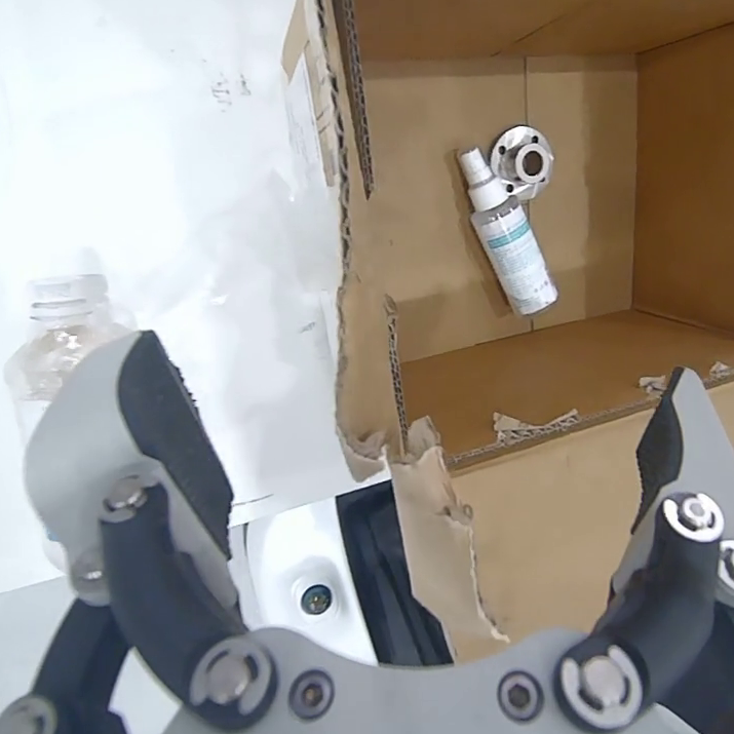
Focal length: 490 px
What does the spray bottle at (500,219) measure across (mm)? No need to be exact. 36
Next: overall length of the spray bottle at (500,219). [mm] No need to be exact. 129
Tell me the distance from the viewpoint to the spray bottle at (500,219). [mm] No need to be exact. 347
